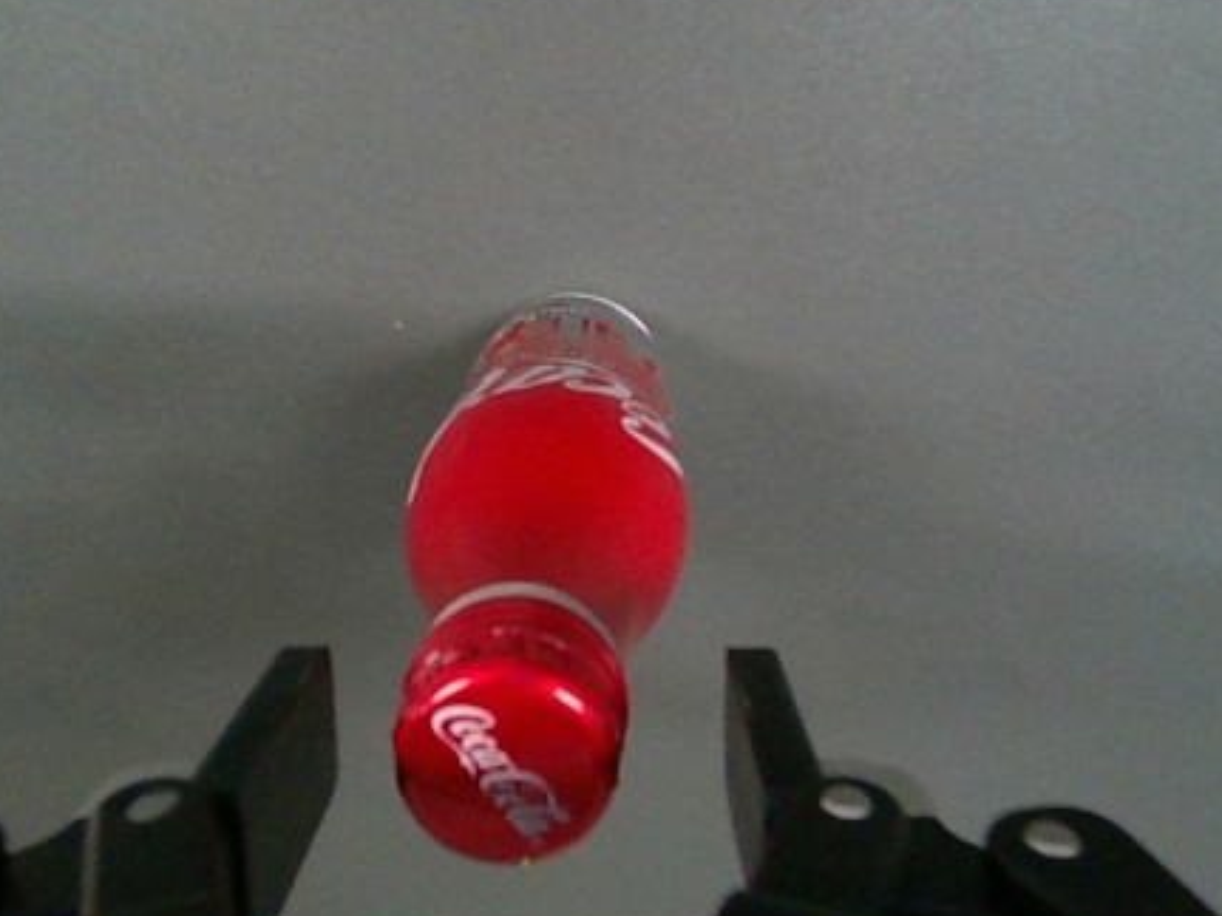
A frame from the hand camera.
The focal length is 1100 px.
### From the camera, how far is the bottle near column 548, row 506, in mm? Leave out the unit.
170

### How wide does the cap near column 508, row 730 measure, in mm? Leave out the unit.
27

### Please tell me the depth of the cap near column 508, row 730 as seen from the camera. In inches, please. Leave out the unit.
4.9

